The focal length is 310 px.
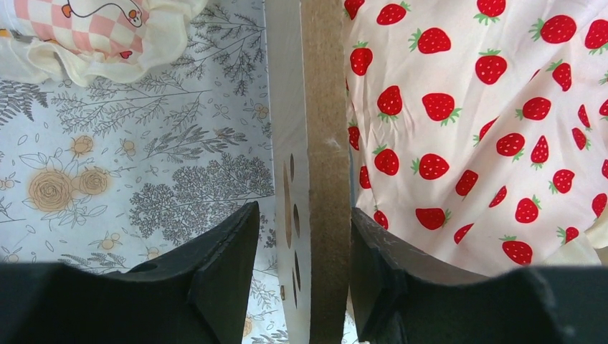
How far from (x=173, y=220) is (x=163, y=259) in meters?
0.269

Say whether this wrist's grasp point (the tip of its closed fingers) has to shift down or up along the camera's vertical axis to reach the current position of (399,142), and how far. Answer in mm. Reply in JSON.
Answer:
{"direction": "up", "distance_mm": 39}

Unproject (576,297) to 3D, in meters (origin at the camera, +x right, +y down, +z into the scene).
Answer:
(0.028, 0.012, 0.031)

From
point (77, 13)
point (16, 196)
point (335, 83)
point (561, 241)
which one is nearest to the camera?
point (335, 83)

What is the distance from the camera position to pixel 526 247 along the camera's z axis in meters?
0.193

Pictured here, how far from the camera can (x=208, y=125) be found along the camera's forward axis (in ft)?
1.092

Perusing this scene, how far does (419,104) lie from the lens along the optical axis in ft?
0.606

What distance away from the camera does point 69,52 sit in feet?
0.790

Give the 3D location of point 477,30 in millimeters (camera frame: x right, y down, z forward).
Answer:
(99, -84, 176)

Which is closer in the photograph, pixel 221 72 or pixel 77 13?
pixel 77 13

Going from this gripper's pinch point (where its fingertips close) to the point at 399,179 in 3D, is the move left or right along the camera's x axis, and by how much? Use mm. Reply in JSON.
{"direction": "right", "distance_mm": 62}

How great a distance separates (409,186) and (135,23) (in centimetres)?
26.6

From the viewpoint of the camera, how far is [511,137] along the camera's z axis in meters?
0.190

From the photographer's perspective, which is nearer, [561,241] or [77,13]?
[561,241]

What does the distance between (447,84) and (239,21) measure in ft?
0.810

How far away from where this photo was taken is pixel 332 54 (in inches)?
3.56

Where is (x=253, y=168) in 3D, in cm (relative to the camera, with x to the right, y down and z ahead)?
(-5.8, -0.7, 34.1)

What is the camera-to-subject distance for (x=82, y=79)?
23.9 centimetres

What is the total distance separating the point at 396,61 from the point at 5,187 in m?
0.385

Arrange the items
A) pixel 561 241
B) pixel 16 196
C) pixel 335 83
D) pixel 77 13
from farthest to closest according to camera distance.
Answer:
pixel 16 196 > pixel 77 13 > pixel 561 241 > pixel 335 83

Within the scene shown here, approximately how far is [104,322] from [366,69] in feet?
0.629

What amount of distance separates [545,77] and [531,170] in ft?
0.190

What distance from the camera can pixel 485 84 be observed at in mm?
176

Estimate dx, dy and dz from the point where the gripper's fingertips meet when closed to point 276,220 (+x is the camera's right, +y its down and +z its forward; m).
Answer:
(-0.029, 0.029, 0.180)

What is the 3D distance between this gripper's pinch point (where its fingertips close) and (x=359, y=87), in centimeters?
10.0

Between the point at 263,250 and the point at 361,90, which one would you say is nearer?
the point at 361,90

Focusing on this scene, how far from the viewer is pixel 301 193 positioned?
110 mm
